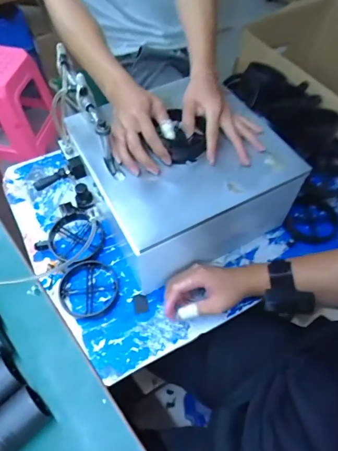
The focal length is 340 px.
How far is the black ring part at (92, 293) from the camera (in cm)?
56.3
